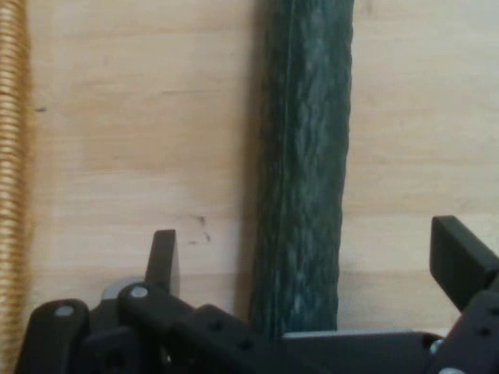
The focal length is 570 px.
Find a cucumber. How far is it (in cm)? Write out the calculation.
Pixel: (310, 31)
Edge pixels: (262, 125), (348, 130)
Apparent span = √((348 - 262)² + (130 - 125)²) = 86 px
Actual span ≈ 3.6 cm
Depth = focal length · actual span / apparent span = 570 · 3.6 / 86 = 23.9 cm
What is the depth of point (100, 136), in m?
0.275
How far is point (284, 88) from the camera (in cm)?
23.9
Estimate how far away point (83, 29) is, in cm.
28.9
